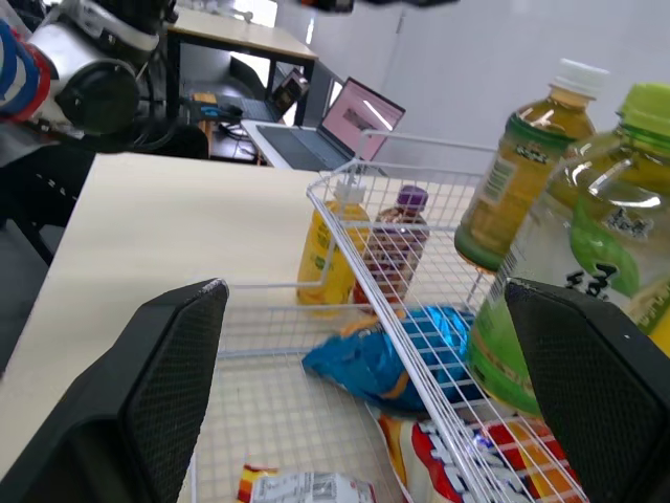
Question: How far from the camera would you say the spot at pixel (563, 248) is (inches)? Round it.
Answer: Somewhere near 7 in.

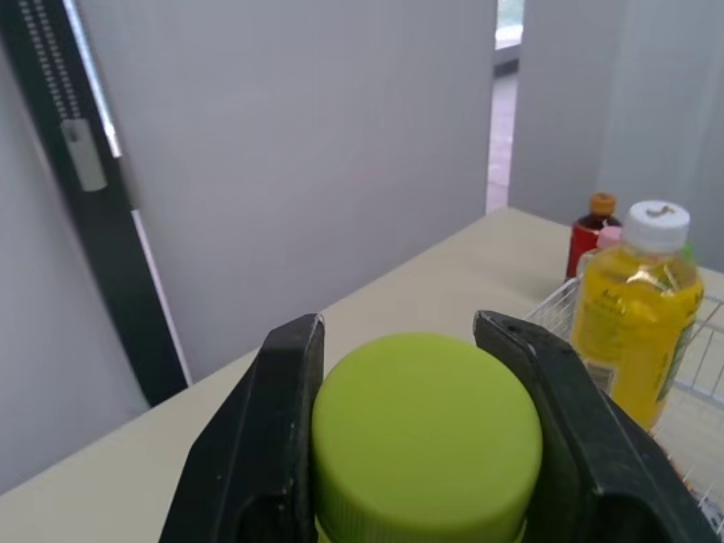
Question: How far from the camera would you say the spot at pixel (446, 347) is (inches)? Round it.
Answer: Somewhere near 3 in.

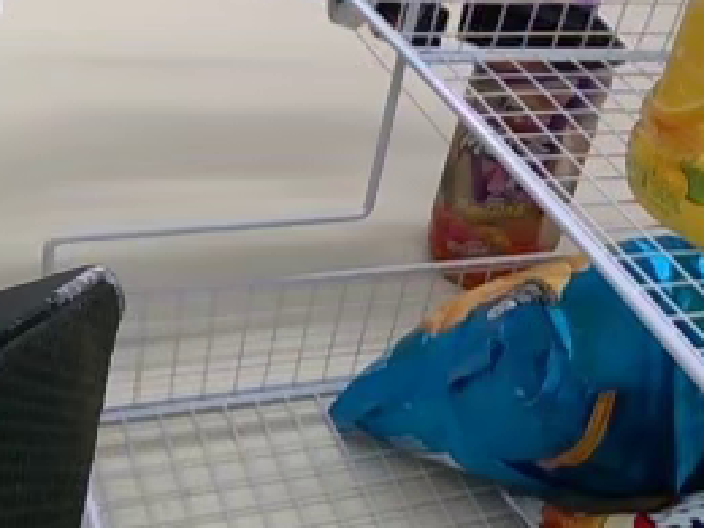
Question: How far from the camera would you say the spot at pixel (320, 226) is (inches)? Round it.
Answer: Somewhere near 20 in.

